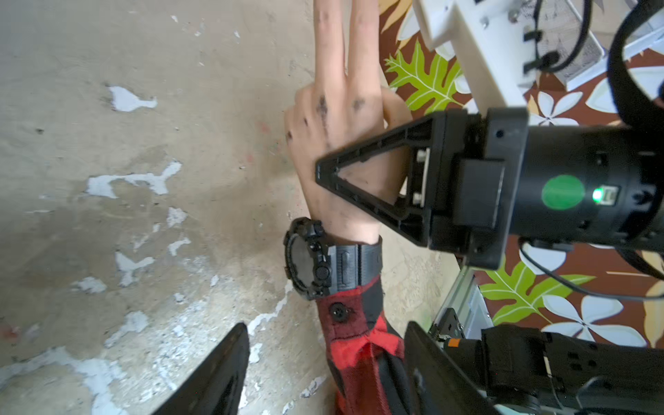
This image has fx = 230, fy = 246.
Input: Say the depth of the red plaid cuff at pixel (353, 323).
[a] 28.3 centimetres
[b] 46.8 centimetres
[c] 17.1 centimetres
Output: c
Input: Say the depth of point (530, 46).
[a] 5.3 centimetres
[b] 12.0 centimetres
[c] 18.1 centimetres
[d] 8.0 centimetres
Output: b
Input: Say the depth of the little green light at pixel (596, 194).
[a] 10.1 centimetres
[b] 2.1 centimetres
[c] 4.6 centimetres
Output: a
Input: Say the depth of point (99, 367).
[a] 14.2 centimetres
[b] 7.8 centimetres
Output: a
Input: Say the depth of point (83, 35).
[a] 11.9 centimetres
[b] 7.7 centimetres
[c] 18.4 centimetres
Output: c
Input: Say the depth of point (270, 243).
[a] 24.5 centimetres
[b] 37.9 centimetres
Output: a
Input: What is the distance between the camera and point (77, 396)?
[a] 45.8 centimetres
[b] 84.6 centimetres
[c] 24.8 centimetres
[d] 13.4 centimetres
Output: d
Input: Checking: how far is point (424, 121) from my camera right now?
[a] 11.7 centimetres
[b] 7.0 centimetres
Output: a
